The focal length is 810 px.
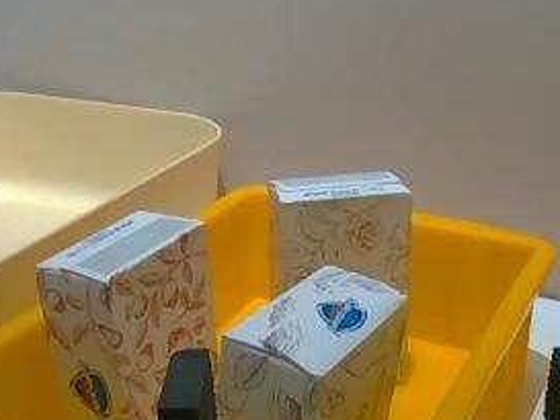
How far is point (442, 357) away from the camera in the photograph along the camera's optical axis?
0.42 meters

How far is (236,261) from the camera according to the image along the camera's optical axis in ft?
1.48

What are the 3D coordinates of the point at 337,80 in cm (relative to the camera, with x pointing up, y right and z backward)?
(8.2, 3.7, -50.9)

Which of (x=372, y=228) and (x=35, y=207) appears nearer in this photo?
(x=372, y=228)

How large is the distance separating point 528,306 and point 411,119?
191 millimetres

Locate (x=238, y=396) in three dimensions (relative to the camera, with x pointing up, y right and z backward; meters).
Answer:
(-0.057, -0.012, -0.248)

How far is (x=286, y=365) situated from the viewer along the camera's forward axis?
0.23 metres

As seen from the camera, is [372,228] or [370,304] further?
[372,228]

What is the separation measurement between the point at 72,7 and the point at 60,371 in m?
0.35

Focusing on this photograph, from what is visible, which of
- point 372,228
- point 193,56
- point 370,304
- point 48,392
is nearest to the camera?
point 370,304

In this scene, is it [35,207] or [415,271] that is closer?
[415,271]

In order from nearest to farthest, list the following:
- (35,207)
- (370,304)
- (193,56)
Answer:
(370,304), (193,56), (35,207)

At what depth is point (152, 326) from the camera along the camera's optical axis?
30.9 cm

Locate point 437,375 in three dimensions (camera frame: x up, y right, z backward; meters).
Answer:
(-0.084, 0.080, -0.403)

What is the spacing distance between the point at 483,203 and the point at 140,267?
263mm

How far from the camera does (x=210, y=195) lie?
534 millimetres

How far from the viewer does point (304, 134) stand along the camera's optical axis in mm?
536

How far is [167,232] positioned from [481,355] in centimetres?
12.9

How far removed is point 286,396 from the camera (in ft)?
0.78

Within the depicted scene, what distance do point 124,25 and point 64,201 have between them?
143 mm

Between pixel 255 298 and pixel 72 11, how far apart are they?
0.27m

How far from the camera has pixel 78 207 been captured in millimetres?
616

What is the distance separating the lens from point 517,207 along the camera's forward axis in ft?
1.58
